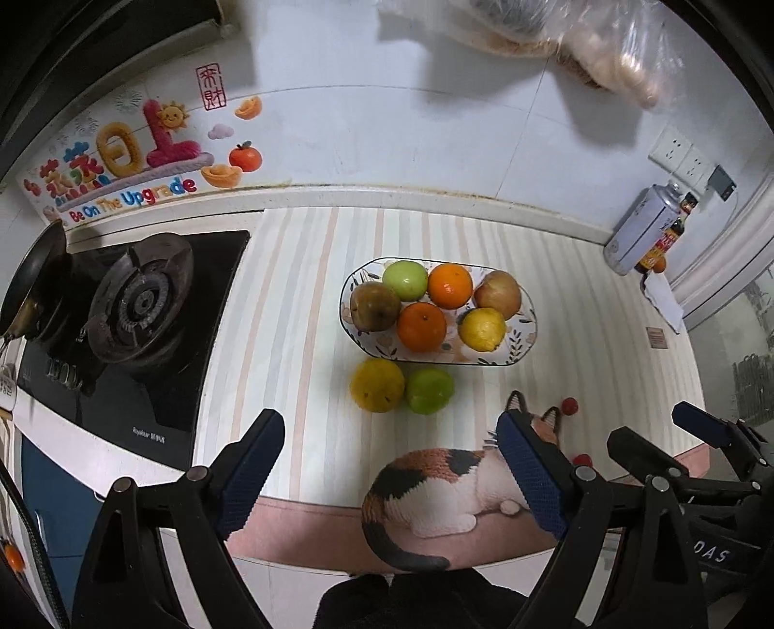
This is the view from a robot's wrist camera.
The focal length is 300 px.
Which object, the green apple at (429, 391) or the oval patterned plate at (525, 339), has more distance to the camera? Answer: The oval patterned plate
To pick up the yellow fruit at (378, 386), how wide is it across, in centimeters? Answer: 6.0 centimeters
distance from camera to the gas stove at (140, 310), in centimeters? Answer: 36.8 centimeters
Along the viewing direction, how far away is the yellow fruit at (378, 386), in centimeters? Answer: 31.1 centimeters
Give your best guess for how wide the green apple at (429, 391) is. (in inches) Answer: 2.2 inches
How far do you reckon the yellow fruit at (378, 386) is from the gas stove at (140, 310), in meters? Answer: 0.420 meters
